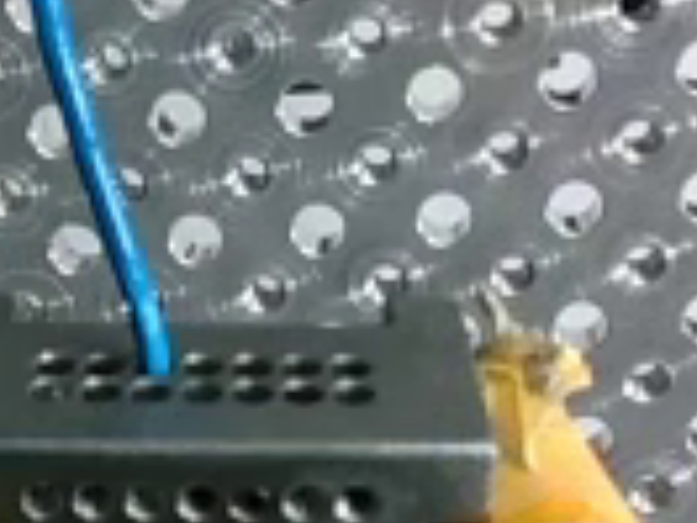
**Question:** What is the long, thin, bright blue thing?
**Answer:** A cable or wire

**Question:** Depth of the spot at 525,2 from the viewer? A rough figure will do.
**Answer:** 10 in or so.

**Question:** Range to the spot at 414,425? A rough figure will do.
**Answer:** Close to 5 in.

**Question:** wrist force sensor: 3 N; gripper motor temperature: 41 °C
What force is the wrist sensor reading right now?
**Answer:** The wrist force sensor is reading 3 N.

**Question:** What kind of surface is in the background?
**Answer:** A grey metal-looking surface full of holes

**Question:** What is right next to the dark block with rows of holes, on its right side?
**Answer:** A yellow-orange piece

